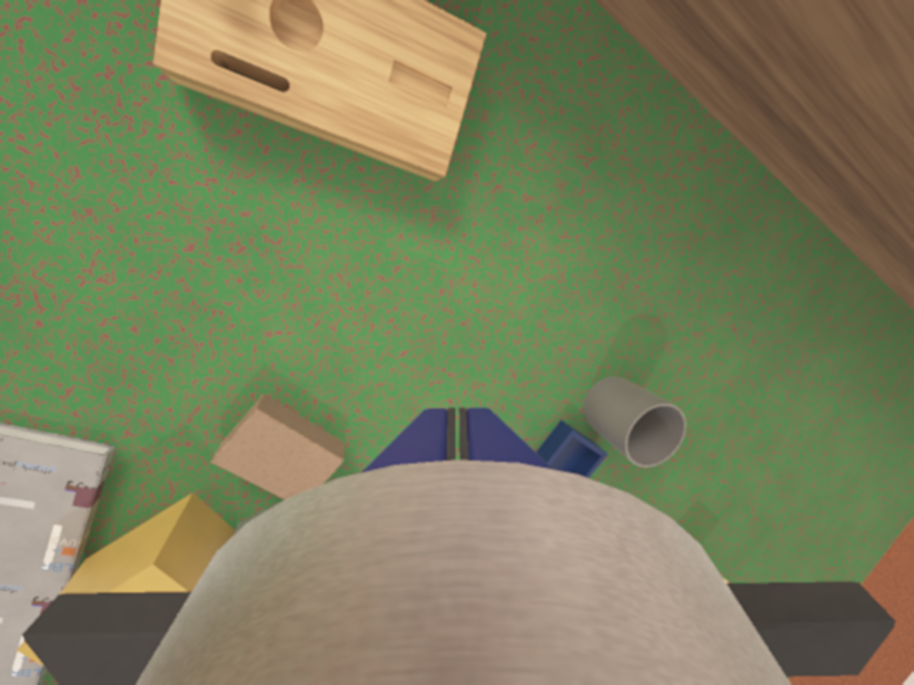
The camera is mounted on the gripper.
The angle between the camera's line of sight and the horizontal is 67°.
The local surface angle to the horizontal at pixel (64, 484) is 0°.
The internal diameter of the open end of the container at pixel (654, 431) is 0.06 m.
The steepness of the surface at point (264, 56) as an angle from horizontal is 0°.
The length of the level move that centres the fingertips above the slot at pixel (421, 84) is 0.13 m.
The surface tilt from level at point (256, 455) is 0°.
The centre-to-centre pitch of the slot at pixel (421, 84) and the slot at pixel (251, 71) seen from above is 0.09 m.
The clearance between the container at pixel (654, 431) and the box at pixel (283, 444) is 0.22 m.
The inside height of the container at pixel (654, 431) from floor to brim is 0.06 m.
